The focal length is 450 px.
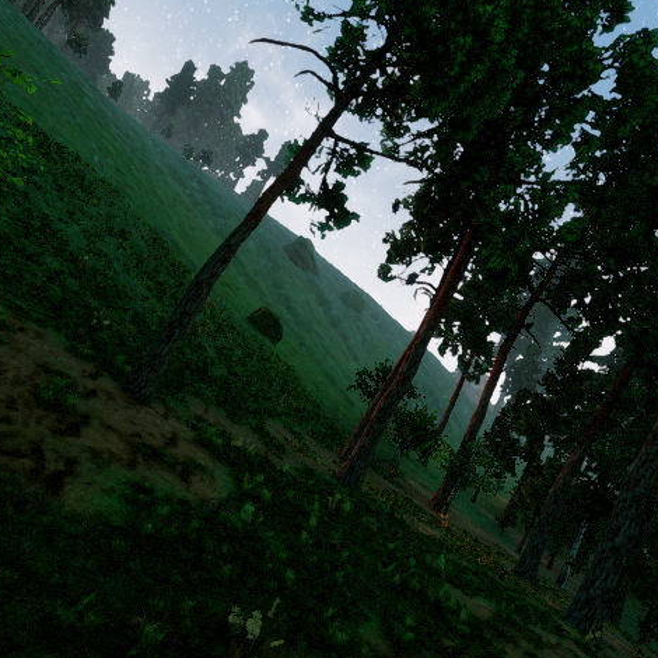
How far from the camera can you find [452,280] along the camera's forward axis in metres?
19.3

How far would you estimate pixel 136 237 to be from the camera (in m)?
30.2

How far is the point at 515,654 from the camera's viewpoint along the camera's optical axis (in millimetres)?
9183

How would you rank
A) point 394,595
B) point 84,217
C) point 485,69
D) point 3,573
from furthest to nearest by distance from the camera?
point 84,217
point 485,69
point 394,595
point 3,573

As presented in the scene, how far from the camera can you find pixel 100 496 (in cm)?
589

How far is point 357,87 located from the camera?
1487 cm

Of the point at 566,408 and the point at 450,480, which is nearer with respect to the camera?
the point at 450,480

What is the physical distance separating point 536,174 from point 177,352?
663 inches

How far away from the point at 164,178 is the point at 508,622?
3062 inches

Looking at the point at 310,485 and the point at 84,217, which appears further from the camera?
the point at 84,217

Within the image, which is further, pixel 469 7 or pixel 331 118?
pixel 331 118

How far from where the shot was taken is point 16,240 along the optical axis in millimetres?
16953

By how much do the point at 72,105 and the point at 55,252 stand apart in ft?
126

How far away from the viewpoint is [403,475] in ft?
123

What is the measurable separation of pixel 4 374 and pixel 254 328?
34.7 metres

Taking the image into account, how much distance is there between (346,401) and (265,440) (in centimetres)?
4322

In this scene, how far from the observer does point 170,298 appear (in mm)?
26305

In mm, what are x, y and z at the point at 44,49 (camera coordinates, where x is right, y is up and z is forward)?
(-38963, 38107, 60047)

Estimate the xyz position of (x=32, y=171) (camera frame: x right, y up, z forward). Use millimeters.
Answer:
(-15911, 8440, 23553)

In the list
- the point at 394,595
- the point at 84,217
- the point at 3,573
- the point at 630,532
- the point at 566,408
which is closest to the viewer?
the point at 3,573

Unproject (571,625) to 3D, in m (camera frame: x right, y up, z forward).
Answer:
(9.05, -11.08, 17.02)

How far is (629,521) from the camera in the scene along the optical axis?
17675 millimetres

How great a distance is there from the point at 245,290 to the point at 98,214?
4127 cm
